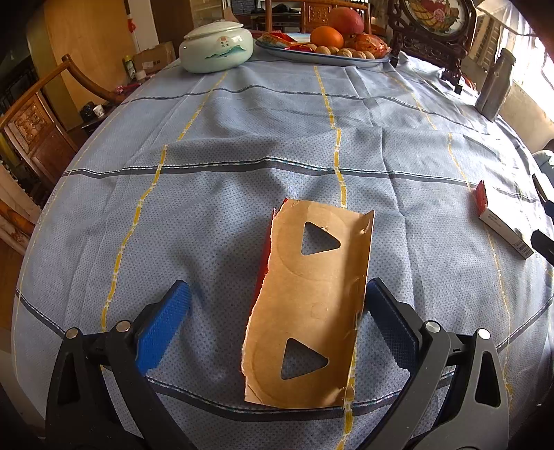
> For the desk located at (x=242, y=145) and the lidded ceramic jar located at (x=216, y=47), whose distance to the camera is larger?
lidded ceramic jar
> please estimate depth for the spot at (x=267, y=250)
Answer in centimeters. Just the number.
11.3
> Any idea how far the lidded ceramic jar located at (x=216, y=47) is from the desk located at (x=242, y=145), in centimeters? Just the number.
24.4
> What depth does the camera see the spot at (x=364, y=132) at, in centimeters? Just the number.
17.3
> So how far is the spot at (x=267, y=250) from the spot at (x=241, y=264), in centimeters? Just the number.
1.8
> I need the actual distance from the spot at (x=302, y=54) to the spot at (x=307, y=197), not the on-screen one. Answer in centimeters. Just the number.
32.5
